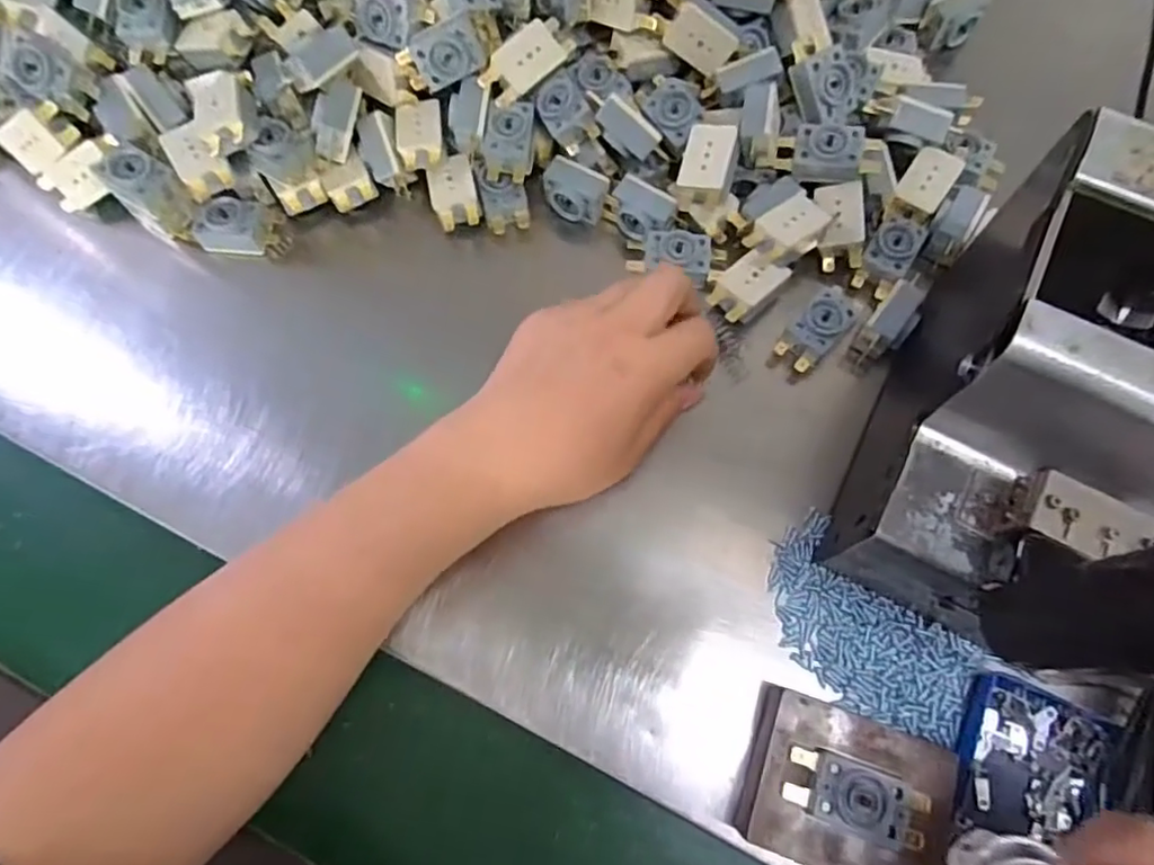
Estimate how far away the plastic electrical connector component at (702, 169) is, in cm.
37.6
